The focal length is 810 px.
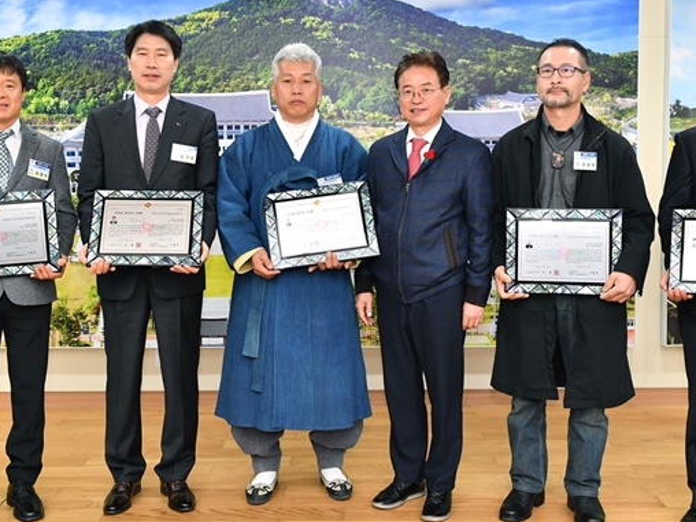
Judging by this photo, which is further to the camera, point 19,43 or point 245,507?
point 19,43

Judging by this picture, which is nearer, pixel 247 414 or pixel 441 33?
pixel 247 414

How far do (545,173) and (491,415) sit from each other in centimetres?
212

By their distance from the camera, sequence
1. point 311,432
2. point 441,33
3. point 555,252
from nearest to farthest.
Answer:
point 555,252 < point 311,432 < point 441,33

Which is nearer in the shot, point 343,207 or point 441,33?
point 343,207

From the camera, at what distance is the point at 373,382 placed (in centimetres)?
502

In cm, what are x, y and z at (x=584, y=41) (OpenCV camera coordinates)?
(142, -132, 482)

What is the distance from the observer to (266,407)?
3220 millimetres

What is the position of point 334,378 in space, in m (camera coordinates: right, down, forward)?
(-0.05, 0.47, 3.25)

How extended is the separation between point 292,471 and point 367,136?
2136 mm

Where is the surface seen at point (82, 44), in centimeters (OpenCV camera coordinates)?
(-159, -130, 495)

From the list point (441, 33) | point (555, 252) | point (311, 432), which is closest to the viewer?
point (555, 252)

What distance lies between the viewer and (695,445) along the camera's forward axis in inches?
117

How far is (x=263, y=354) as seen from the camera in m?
3.23

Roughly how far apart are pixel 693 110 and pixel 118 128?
3.35 metres

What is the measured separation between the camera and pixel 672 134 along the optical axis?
476cm

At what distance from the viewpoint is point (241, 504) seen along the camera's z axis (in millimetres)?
3336

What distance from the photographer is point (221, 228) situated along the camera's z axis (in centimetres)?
322

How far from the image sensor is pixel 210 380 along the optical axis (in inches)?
198

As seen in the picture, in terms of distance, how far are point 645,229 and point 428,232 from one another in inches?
31.6

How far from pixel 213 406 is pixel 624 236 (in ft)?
9.43

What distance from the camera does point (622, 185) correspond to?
9.70 ft

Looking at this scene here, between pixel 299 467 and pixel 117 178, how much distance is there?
157cm
